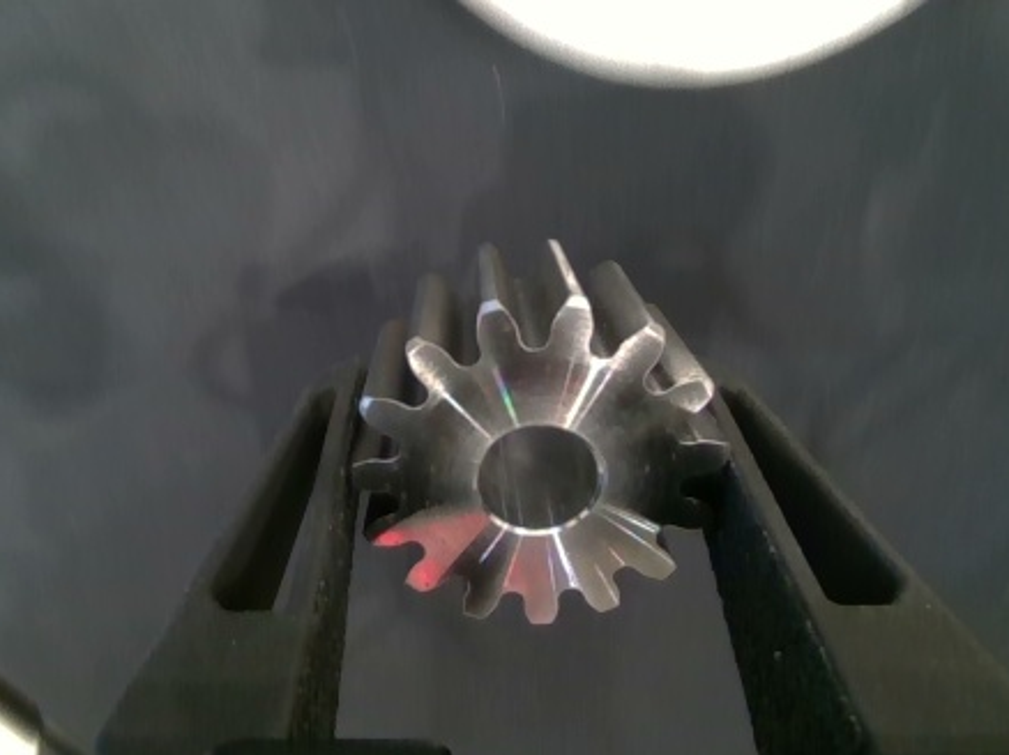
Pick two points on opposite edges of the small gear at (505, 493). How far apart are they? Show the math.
Actual span ≈ 4.9 cm
Edges: (423, 590), (658, 315)
Apparent span = √((658 - 423)² + (590 - 315)²) = 362 px
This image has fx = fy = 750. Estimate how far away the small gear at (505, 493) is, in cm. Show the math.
Depth = focal length × actual span / apparent span = 750 × 4.9 / 362 = 10.2 cm
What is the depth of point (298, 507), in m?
0.10
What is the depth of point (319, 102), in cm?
15.1
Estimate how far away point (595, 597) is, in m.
0.11
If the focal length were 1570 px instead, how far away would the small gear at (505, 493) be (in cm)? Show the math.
Depth = focal length × actual span / apparent span = 1570 × 4.9 / 362 = 21.3 cm
